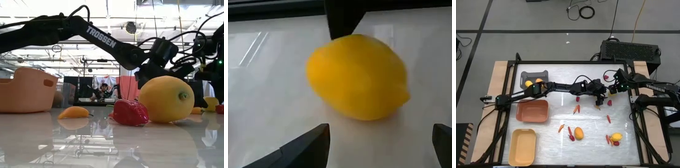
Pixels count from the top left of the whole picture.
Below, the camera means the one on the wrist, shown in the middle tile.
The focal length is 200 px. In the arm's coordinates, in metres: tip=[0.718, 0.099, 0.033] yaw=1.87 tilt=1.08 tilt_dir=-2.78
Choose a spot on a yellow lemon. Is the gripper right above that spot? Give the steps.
Yellow lemon: at (357, 77)
Spot straight below the gripper: (385, 154)
Offset right in the image: about -0.012 m
Offset up in the image: about 0.025 m
Image right, in the arm's axes = (cos(yaw), sin(yaw)) = (cos(1.87), sin(1.87)) = (-0.295, 0.956)
Image up, in the arm's axes = (-sin(yaw), cos(yaw)) = (-0.956, -0.295)
Move = offset right * image right + offset up * image up = -0.012 * (-0.295, 0.956) + 0.025 * (-0.956, -0.295) = (-0.020, -0.019) m
Goal = tip + move = (0.718, 0.099) + (-0.020, -0.019) = (0.698, 0.080) m
Length of the move = sqrt((-0.020)^2 + (-0.019)^2) = 0.028 m
Lined up (within 0.02 m)? 0.028 >= 0.02, so no
